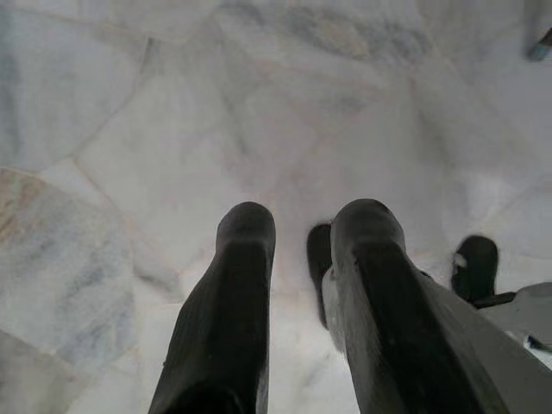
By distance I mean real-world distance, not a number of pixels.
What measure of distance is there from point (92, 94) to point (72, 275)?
0.343 meters

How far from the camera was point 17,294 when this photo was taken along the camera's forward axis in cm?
66.3

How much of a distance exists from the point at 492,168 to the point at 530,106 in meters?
0.122

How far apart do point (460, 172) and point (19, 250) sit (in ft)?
2.716

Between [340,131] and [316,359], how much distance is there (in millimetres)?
414

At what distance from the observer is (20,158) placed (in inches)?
25.69

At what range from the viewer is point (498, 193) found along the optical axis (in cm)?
60.3

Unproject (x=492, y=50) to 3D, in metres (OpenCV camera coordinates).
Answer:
(0.365, -0.266, 0.591)

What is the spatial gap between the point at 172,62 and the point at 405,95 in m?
0.420

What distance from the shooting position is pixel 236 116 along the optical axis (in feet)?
2.057

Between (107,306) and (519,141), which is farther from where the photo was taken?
(107,306)

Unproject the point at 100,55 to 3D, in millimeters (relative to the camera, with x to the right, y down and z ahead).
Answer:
(-329, -277, 635)

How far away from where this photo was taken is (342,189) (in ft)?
2.031

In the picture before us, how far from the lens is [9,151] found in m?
0.653

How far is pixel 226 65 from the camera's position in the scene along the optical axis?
24.57 inches

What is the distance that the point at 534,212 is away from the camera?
0.602 metres

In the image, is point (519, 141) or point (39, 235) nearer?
point (519, 141)

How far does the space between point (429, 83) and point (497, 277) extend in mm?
363

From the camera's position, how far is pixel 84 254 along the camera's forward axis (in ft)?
2.144

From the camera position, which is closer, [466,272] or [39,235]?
[466,272]

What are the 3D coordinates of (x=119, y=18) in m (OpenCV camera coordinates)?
(-0.290, -0.340, 0.625)
